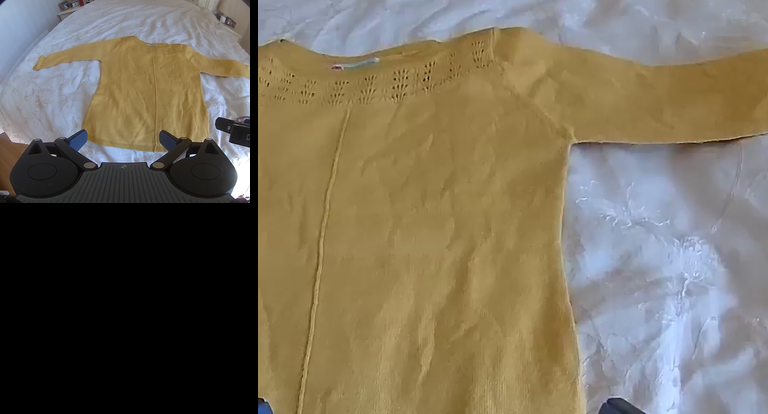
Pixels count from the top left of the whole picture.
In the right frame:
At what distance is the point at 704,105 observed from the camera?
0.480 m

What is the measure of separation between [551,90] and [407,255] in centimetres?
23.1

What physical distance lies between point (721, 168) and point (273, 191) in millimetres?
408

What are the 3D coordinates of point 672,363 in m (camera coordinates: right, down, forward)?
(0.116, 0.106, 0.341)

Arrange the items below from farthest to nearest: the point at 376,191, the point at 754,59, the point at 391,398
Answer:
the point at 754,59 → the point at 376,191 → the point at 391,398

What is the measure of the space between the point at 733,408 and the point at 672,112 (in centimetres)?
28.4

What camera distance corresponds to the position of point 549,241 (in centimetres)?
40.1

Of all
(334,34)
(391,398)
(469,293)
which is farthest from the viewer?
(334,34)

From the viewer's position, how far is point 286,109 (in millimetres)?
502

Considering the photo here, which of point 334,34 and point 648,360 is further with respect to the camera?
point 334,34

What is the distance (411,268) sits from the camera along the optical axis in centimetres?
38.6

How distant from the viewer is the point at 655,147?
47.6 cm

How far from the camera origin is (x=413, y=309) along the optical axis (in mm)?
367

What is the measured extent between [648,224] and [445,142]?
0.638ft

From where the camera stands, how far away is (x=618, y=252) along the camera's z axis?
0.396 meters

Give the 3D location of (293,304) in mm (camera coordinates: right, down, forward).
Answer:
(-169, 73, 367)

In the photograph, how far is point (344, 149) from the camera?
0.465m

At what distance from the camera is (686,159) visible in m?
0.460

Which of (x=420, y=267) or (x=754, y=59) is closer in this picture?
(x=420, y=267)

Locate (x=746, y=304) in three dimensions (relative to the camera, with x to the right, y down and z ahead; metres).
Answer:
(0.185, 0.069, 0.369)

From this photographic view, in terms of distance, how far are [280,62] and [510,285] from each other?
0.380m

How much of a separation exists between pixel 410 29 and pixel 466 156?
8.87 inches
